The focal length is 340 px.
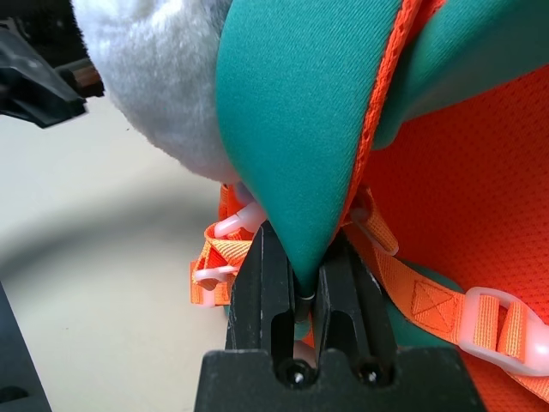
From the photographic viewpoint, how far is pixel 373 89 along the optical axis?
67 mm

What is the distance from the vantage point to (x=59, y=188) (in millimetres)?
454

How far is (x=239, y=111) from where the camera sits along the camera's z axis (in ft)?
0.271

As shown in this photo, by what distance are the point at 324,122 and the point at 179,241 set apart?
0.976 feet

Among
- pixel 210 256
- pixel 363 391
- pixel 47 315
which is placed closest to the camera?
pixel 363 391

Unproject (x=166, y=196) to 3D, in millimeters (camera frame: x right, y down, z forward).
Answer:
(-122, -11, 405)

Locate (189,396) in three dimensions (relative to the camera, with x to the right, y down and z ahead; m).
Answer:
(-0.055, 0.133, 0.232)

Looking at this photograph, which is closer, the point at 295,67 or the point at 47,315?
the point at 295,67

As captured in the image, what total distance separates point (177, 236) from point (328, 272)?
0.287 m

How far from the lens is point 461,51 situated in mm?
65

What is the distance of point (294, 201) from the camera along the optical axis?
0.278 feet

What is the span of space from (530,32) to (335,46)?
0.041 metres

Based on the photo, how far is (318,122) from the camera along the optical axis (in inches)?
2.86

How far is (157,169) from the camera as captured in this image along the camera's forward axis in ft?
1.483

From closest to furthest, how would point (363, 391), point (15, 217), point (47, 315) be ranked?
point (363, 391)
point (47, 315)
point (15, 217)

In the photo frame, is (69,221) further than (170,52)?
Yes

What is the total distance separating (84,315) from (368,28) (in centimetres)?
32.3

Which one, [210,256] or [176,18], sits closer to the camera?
[176,18]

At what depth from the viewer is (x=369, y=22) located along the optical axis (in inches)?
2.46

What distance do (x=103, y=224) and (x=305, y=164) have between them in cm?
36.7

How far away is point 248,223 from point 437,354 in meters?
0.077

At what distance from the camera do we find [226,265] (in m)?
0.136

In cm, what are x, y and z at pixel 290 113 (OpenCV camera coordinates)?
(0.5, -2.1, 7.5)
